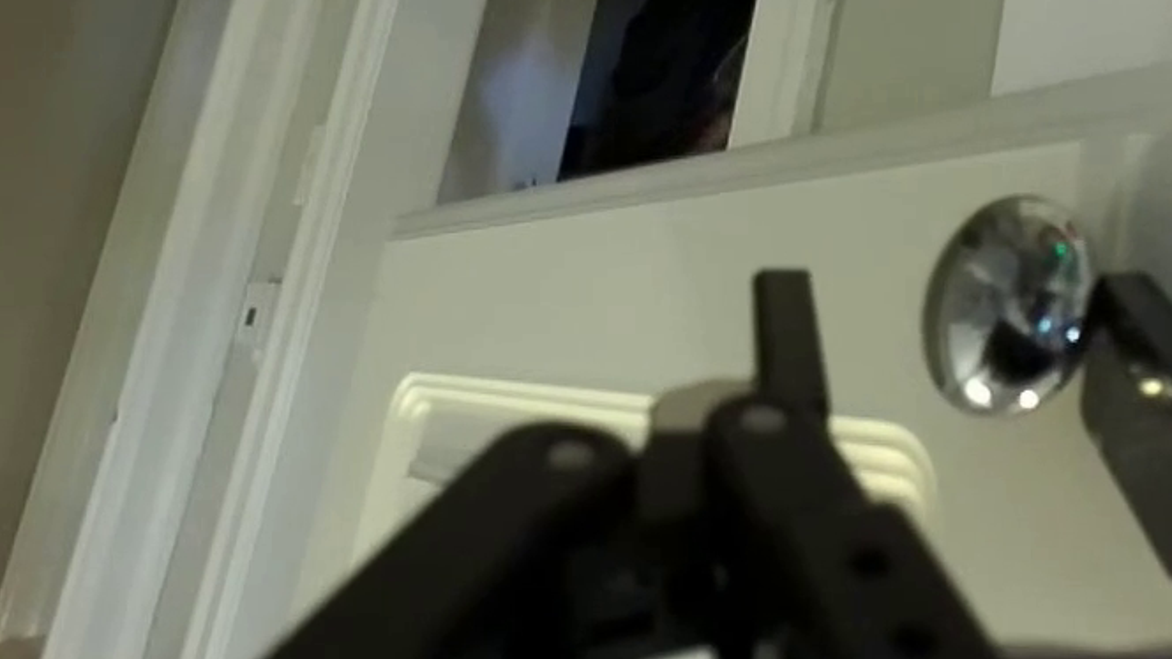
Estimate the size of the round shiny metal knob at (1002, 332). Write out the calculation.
Physical size: about 3.1 cm
Edge pixels: (987, 415), (1027, 197)
Size in pixels = sqrt((1027 - 987)^2 + (415 - 197)^2) = 222 px
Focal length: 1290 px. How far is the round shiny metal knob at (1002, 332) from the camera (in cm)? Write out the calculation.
Distance = focal length * physical size / size in pixels = 1290 * 3.1 / 222 = 18.0 cm
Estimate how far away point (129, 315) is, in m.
2.741
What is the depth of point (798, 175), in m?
0.257
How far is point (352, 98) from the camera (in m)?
1.674
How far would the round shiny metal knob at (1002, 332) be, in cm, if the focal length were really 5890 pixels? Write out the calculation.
Distance = focal length * physical size / size in pixels = 5890 * 3.1 / 222 = 82.2 cm
